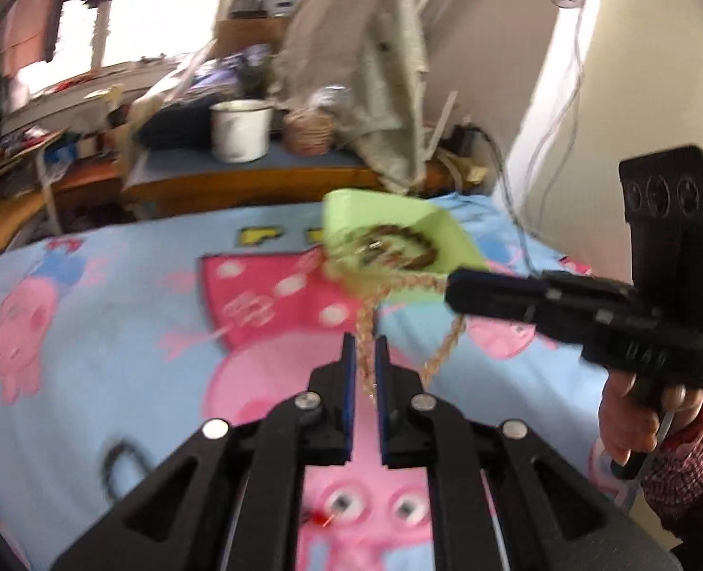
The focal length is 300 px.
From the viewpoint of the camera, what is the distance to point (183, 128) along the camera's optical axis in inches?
15.50

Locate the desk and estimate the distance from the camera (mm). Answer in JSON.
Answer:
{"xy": [263, 175], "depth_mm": 409}

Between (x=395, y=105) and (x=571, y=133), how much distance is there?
0.430 metres

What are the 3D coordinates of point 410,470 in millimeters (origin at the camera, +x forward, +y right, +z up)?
(182, 42, -136)

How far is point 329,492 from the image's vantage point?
0.162 metres

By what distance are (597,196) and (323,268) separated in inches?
23.19

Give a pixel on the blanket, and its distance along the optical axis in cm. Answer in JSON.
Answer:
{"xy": [120, 318], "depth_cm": 21.6}

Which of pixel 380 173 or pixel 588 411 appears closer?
pixel 588 411

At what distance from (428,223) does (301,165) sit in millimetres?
218

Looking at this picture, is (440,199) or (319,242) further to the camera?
(440,199)

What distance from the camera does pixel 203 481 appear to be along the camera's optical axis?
0.160 feet

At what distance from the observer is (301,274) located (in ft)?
1.011

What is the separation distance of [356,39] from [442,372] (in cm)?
51.8

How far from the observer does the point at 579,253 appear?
1.650ft

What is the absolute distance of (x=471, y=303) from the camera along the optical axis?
0.117m

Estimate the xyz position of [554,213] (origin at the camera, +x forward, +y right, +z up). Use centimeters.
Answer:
(54.9, 47.0, 16.4)

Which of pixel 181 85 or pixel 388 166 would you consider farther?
pixel 181 85

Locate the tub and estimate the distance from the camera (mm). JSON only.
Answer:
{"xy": [450, 237], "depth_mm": 367}

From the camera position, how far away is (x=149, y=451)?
0.147 metres

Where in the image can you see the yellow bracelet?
(443,352)

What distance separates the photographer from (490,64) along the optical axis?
466 mm
